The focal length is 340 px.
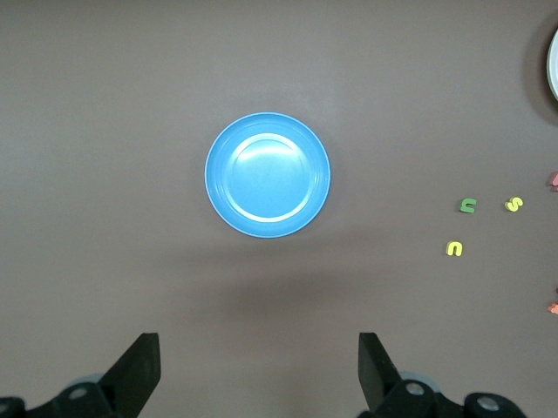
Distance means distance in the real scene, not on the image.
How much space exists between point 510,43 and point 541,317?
0.471 metres

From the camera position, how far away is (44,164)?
0.547 meters

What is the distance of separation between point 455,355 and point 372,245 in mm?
257

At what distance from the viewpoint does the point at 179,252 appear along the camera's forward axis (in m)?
0.569

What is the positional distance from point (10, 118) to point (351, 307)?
25.25 inches

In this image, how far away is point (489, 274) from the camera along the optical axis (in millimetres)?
583

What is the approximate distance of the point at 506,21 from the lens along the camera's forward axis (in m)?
0.530

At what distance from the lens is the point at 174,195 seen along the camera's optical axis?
1.827 feet

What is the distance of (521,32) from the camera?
0.533 m

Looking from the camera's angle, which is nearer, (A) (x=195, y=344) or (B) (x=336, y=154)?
(B) (x=336, y=154)

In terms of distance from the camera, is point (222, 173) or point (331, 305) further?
point (331, 305)

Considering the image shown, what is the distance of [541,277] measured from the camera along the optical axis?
58.5cm

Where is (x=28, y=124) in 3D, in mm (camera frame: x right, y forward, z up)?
(-408, 539, 143)

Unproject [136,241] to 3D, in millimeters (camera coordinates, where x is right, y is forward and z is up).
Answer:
(-244, 566, -48)

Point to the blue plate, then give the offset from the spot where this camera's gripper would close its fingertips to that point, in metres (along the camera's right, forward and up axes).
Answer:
[268, 174], offset (-0.012, 0.384, 0.124)

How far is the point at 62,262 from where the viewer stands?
56.8cm
